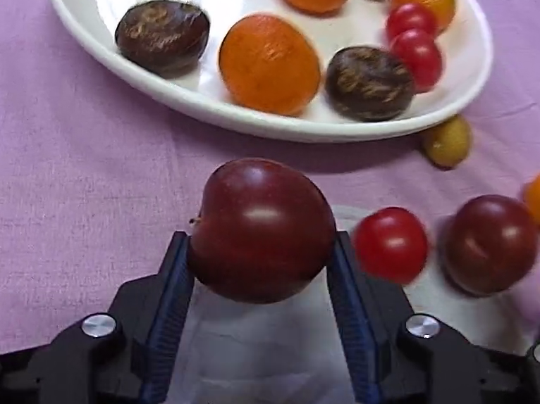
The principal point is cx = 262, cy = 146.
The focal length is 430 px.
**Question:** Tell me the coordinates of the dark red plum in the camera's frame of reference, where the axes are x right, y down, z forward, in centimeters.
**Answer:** 0.1, 2.2, 9.9

